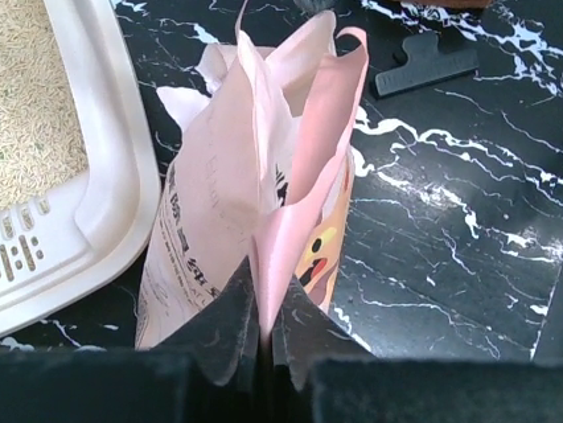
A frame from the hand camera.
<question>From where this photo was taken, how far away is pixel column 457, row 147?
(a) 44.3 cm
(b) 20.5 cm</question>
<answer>a</answer>
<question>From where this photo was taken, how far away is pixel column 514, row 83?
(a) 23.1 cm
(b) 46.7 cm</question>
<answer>b</answer>
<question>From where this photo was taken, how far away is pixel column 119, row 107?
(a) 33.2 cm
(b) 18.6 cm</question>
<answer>a</answer>
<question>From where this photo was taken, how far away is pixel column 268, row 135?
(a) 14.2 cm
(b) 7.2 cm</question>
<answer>a</answer>
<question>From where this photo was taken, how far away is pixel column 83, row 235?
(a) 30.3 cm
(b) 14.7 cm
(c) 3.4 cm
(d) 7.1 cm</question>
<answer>a</answer>
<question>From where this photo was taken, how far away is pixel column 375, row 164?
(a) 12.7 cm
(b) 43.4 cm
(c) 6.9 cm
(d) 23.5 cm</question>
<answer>b</answer>
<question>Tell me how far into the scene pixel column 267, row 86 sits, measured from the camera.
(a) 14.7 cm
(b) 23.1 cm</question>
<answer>a</answer>
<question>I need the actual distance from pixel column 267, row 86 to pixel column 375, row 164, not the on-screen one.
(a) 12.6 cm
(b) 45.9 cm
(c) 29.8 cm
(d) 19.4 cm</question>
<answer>c</answer>
